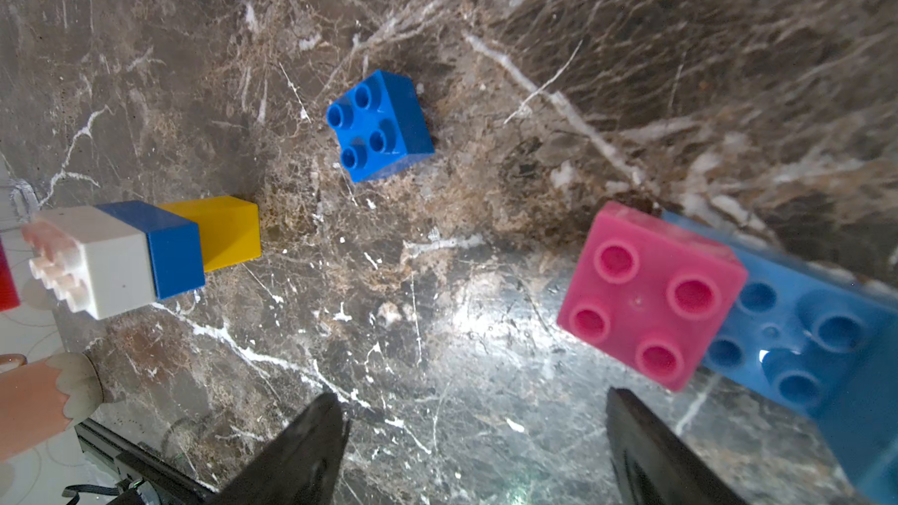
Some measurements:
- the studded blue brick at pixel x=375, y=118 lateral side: Left.
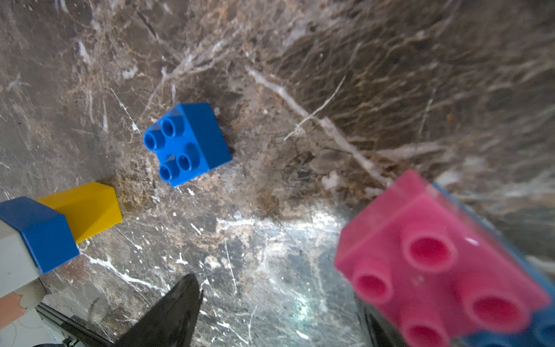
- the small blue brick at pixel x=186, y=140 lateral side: Left.
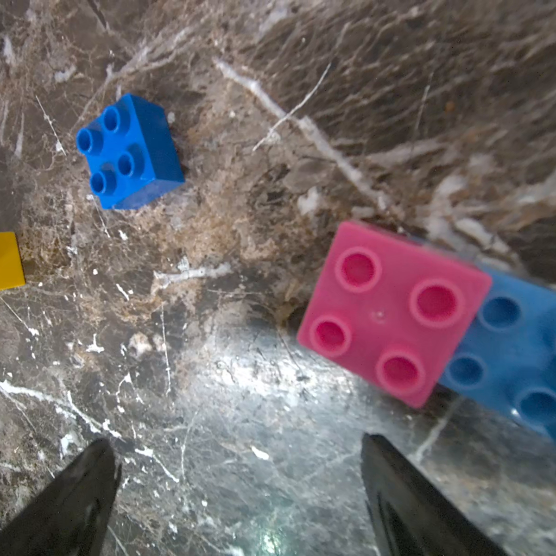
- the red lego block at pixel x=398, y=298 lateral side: Right.
